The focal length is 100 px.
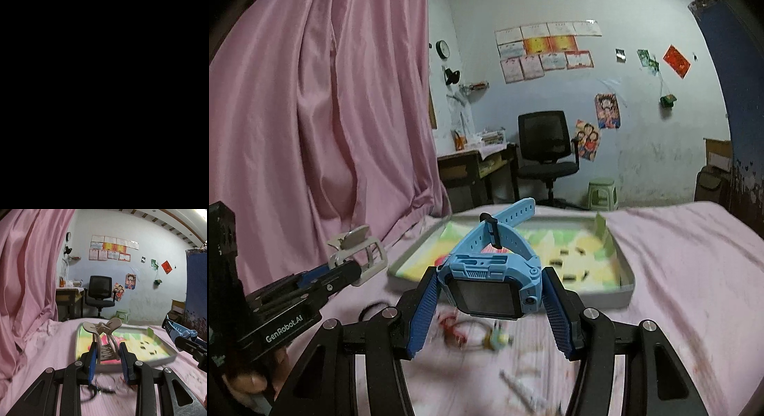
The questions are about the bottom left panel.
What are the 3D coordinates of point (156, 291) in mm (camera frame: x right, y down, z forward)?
(1350, -571, 2243)

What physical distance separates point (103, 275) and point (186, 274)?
110.25 inches

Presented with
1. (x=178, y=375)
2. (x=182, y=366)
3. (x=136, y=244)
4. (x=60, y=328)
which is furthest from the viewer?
(x=136, y=244)

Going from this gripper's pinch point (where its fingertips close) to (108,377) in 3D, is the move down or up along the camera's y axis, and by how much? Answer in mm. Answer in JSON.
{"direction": "down", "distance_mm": 107}

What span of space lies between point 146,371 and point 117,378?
0.172 metres

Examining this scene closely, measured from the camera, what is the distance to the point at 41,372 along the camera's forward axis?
0.166 meters

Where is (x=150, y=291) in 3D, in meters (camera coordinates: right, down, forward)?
(1.162, -0.544, 2.229)

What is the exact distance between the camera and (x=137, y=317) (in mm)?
2357

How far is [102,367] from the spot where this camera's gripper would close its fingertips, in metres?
0.106

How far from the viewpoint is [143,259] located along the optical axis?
2023 mm

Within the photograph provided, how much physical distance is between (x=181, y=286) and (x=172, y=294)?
54.6 cm

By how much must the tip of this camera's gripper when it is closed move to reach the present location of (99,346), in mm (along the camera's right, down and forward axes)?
(-11, -7, -21)

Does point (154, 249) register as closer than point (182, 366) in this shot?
No

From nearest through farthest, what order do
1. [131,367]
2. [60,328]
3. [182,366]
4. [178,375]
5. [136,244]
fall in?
[131,367], [178,375], [182,366], [60,328], [136,244]

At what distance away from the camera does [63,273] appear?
5.100ft

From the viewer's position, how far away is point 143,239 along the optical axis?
1885mm

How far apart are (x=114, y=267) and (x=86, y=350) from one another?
6.848ft

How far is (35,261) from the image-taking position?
53.8 cm

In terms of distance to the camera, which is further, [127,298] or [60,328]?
[127,298]

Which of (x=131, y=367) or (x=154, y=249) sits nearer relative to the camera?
(x=131, y=367)

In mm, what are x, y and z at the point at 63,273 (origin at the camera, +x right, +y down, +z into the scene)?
(-729, -707, 1570)

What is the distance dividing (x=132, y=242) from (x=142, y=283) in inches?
44.36

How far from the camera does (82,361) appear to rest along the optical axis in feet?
0.250

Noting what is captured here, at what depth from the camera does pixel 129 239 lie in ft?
6.132

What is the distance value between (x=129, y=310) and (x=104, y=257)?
4.488 ft

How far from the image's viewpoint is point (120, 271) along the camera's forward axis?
2.054 metres

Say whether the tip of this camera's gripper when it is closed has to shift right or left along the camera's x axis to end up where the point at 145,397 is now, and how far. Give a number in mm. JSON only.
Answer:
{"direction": "right", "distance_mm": 18}
